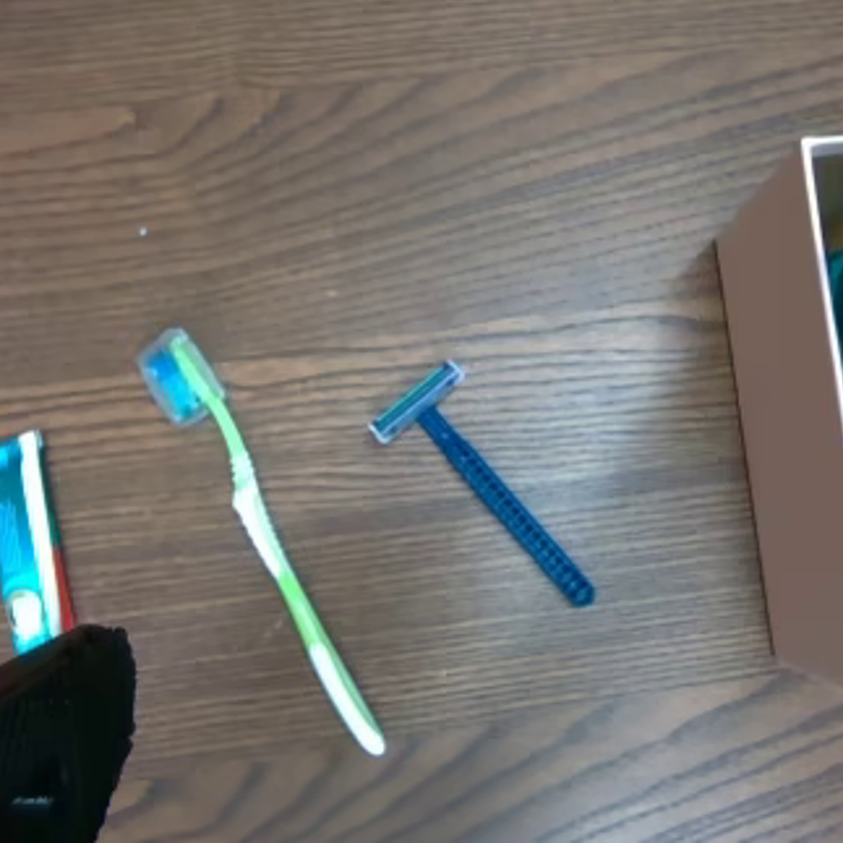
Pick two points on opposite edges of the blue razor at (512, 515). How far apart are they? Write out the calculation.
True size ≈ 11.2 cm
Edges: (411, 393), (586, 604)
Size in pixels = √((586 - 411)² + (604 - 393)²) = 274 px
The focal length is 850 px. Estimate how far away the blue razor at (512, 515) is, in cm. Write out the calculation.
Distance = focal length · true size / size in pixels = 850 · 11.2 / 274 = 34.7 cm
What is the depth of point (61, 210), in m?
0.365
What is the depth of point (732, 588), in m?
0.357
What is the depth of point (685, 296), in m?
0.379
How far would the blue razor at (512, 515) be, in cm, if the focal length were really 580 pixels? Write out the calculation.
Distance = focal length · true size / size in pixels = 580 · 11.2 / 274 = 23.7 cm
